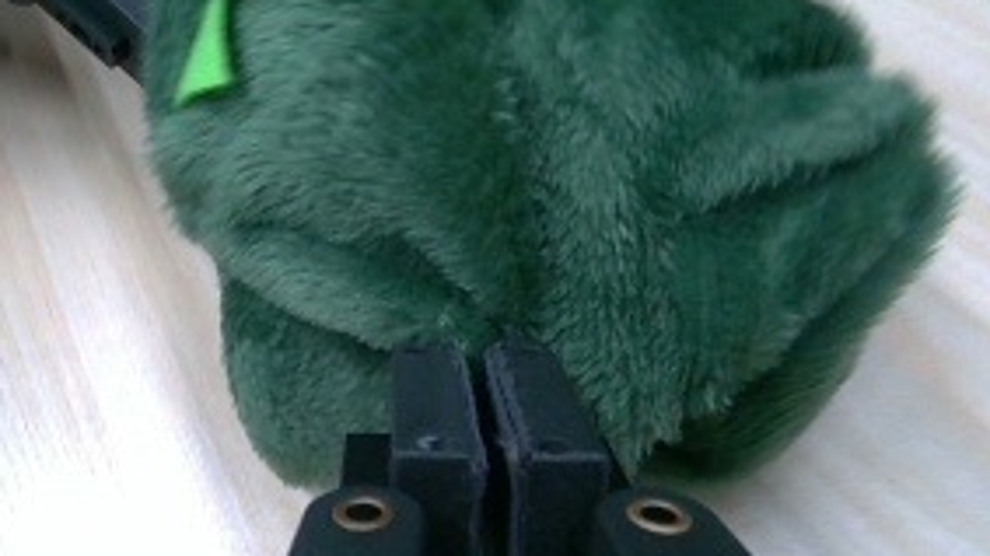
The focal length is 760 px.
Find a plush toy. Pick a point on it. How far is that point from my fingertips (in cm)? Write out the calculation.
Where the fingertips would meet: pixel (450, 380), depth ~ 11.2 cm
Plush toy: pixel (533, 127), depth ~ 12.3 cm
Forward = object depth - fingertip depth = 12.3 - 11.2 = 1.1 cm
Right of the fingertips ~ 1.4 cm
Down from the fingertips ~ -4.0 cm
Straight-line distance = sqrt(forward**2 + right**2 + down**2) = sqrt(1.1**2 + 1.4**2 + (-4.0)**2) = 4.4 cm
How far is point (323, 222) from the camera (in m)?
0.118
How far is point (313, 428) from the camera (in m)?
0.111
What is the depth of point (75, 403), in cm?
16.9
